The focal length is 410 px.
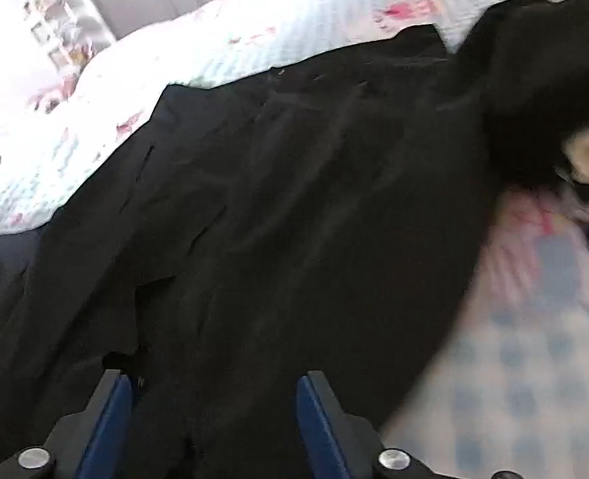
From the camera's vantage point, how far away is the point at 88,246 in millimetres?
398

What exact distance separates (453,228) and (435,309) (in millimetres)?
62

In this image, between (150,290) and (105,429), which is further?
(150,290)

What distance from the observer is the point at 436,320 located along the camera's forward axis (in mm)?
238

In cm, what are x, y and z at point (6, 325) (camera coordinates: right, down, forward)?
(-28.4, 8.2, 33.0)

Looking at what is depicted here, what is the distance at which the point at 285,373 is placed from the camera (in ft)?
0.744

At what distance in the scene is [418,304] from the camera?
9.63 inches

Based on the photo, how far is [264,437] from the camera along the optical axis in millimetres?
204

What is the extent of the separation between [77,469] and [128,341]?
0.244m

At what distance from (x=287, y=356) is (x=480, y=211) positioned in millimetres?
173

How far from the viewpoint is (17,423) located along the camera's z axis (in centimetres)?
24.8

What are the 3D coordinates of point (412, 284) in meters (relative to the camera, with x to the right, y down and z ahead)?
(0.075, 0.026, 0.252)

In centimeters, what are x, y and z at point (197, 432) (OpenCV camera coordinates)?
(-5.3, 11.2, 21.6)

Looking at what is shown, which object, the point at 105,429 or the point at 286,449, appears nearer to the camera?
the point at 105,429

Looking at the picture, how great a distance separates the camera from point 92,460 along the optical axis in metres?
0.073

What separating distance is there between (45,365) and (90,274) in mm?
99

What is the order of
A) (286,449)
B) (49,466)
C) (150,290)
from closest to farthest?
(49,466) < (286,449) < (150,290)

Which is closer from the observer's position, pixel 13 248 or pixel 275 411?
pixel 275 411

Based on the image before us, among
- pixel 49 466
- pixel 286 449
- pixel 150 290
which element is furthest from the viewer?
pixel 150 290

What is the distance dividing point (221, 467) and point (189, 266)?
0.614 ft

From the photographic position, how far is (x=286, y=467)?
0.640 feet

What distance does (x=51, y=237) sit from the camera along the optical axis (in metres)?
0.411

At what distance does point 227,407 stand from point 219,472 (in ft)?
0.129
